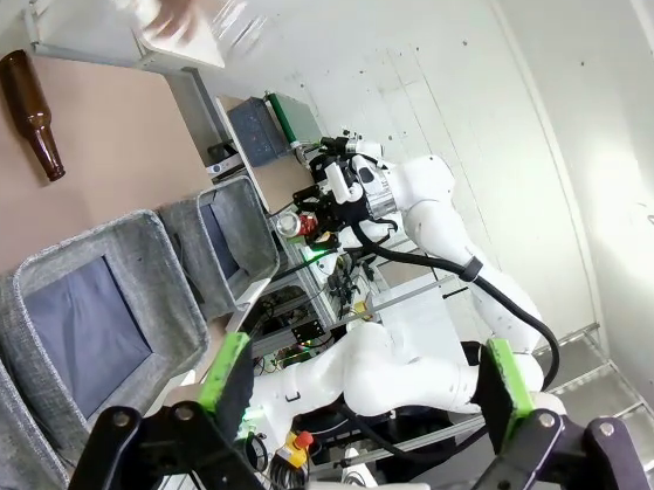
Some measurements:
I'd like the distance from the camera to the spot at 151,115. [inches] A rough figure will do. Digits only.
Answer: 33
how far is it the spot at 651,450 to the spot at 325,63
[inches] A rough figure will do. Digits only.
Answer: 153
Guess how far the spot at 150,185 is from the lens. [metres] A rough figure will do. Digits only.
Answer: 0.75
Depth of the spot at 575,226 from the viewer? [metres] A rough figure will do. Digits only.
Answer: 3.06
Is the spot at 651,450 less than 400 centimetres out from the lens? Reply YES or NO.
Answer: YES
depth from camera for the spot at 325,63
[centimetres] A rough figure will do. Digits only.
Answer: 283
